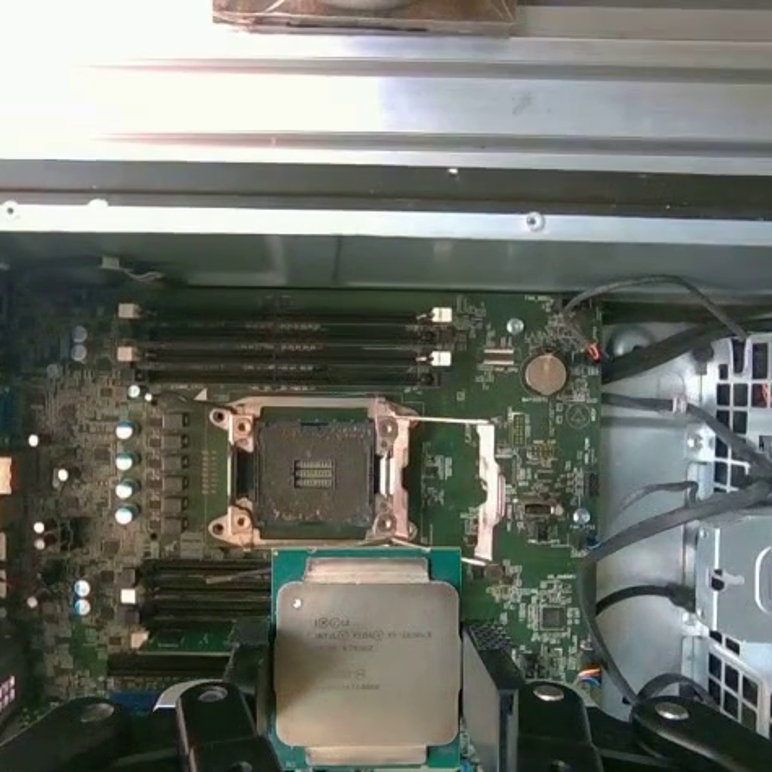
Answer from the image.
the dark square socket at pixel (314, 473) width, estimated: 0.059 m.
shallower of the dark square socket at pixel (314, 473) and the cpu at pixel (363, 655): The cpu.
